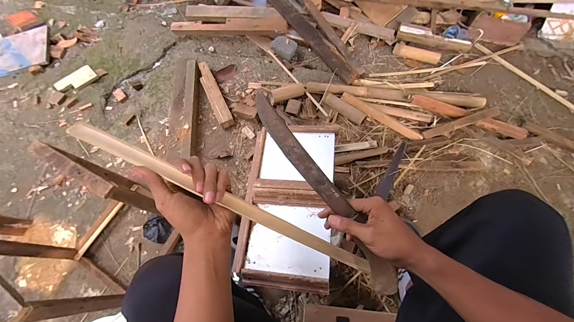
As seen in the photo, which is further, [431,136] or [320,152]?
[431,136]

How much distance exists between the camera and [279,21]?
3.495ft

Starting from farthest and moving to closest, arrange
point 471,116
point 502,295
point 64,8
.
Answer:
point 64,8 → point 471,116 → point 502,295

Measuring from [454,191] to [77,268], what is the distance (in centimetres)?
131.9

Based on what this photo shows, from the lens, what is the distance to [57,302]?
0.507 m

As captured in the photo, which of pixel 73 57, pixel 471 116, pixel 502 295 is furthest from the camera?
pixel 73 57

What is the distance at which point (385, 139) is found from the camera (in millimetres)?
929

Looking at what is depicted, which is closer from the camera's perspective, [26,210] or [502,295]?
[502,295]

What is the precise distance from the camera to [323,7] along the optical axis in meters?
1.182

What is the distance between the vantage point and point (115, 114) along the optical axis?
42.47 inches

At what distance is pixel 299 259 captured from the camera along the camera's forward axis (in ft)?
1.649

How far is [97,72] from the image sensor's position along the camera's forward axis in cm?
117.7

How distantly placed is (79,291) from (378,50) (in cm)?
145.0

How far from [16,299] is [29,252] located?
0.885 feet

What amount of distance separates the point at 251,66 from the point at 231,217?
939 millimetres

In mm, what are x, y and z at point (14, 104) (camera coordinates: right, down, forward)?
(-1257, -262, 1121)

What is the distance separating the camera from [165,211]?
287 millimetres

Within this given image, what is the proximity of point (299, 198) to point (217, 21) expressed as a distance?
1.028m

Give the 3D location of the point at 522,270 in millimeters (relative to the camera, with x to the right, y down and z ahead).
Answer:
(352, 163, 363)

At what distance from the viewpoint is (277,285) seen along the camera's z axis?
0.496m

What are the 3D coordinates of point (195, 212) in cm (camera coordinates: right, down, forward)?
(-11.2, 6.4, 29.7)

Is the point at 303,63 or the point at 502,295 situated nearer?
the point at 502,295

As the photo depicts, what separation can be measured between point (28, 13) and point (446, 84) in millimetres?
2235
